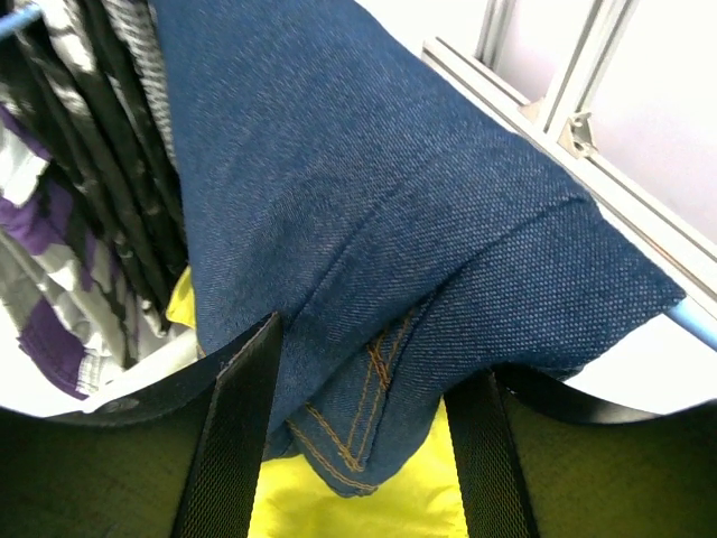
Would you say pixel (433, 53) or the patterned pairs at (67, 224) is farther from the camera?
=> I'd go with pixel (433, 53).
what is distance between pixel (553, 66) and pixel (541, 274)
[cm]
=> Best guess: 70.7 cm.
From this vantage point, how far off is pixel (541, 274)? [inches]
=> 3.2 in from the camera.
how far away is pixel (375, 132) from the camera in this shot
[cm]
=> It's about 10.1 cm away.
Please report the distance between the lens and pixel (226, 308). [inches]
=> 6.2 in or so.
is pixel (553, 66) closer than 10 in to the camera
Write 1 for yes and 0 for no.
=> 0
